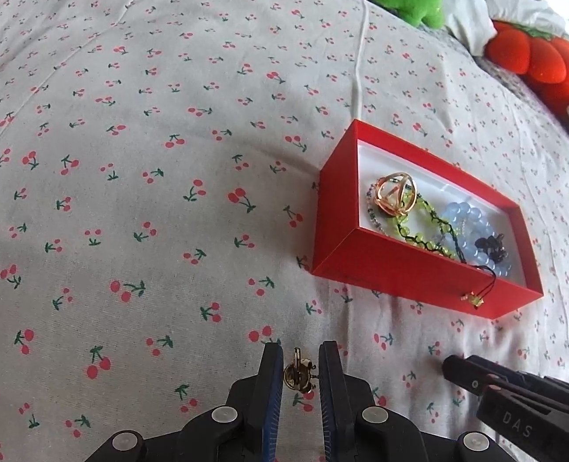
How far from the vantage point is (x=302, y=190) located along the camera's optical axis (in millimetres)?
229

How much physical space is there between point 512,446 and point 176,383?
0.245 m

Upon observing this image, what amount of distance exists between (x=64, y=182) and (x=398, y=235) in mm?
217

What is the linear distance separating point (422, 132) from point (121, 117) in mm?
286

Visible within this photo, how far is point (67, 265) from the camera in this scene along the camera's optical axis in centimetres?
15.2

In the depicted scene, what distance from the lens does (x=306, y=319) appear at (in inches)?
7.17

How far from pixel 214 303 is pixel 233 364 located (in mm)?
35

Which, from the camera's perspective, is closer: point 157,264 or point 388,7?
point 157,264

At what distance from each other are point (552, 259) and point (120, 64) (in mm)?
530

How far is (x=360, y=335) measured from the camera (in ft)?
0.617

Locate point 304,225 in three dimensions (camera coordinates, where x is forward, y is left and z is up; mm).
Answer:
(214, -13, 4)

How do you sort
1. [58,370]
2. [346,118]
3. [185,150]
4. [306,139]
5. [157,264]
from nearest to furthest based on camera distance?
[58,370] < [157,264] < [185,150] < [306,139] < [346,118]

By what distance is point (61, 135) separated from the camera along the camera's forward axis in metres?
0.191

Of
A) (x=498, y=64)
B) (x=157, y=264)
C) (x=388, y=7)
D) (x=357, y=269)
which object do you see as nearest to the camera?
(x=157, y=264)

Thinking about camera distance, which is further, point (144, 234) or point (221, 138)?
point (221, 138)

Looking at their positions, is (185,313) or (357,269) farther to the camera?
(357,269)

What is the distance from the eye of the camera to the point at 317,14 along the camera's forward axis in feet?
1.171

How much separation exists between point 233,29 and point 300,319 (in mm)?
325

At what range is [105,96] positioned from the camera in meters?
0.222

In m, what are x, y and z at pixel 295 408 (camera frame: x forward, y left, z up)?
(0.154, -0.005, -0.094)

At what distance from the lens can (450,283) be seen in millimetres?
190

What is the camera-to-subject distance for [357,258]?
0.591 feet

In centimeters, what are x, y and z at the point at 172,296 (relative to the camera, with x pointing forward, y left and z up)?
(16.4, 6.0, -3.4)
